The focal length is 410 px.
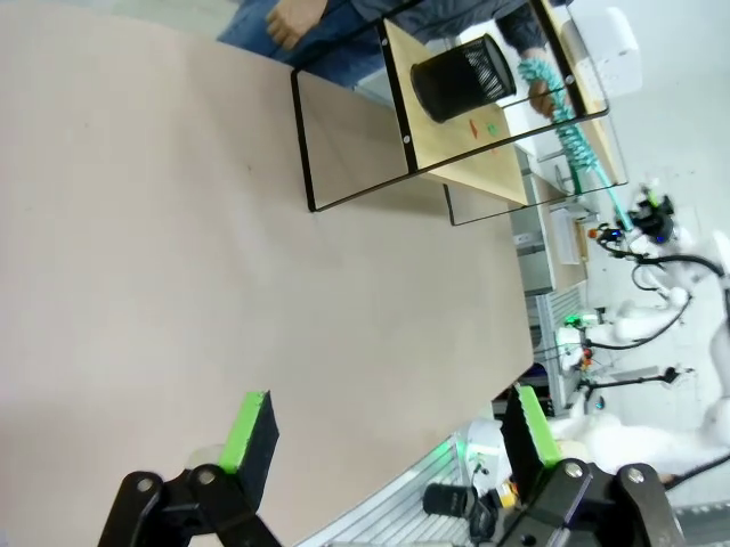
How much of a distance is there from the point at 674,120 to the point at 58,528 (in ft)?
13.564

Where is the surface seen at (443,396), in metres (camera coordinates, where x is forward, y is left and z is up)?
(0.687, -0.135, -0.202)

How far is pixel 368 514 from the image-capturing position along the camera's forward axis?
0.695m

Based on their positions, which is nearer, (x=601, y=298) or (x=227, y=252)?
(x=227, y=252)

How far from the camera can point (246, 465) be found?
0.104m

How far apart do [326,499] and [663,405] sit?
3.918 meters

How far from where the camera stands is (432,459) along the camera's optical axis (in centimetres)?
88.0

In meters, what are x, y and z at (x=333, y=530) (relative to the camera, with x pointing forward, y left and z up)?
(0.624, 0.054, -0.436)

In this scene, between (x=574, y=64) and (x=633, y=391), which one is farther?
(x=633, y=391)

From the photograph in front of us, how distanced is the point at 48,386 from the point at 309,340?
0.959 ft

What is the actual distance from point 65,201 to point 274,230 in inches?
9.23

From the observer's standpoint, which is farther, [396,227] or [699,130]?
[699,130]

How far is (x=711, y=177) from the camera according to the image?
254.3cm

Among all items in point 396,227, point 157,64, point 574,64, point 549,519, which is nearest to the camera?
point 549,519

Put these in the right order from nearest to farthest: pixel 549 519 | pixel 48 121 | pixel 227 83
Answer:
pixel 549 519 → pixel 48 121 → pixel 227 83

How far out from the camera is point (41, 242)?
0.258m

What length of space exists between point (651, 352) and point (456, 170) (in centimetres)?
364.6

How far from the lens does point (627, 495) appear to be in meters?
0.082

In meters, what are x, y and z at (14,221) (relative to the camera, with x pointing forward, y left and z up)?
(0.239, 0.277, 0.046)

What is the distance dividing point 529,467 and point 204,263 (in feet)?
1.145

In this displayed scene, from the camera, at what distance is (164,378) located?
1.079ft

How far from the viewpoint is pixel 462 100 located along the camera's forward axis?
1.459 ft

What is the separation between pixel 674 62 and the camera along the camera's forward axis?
2322 millimetres
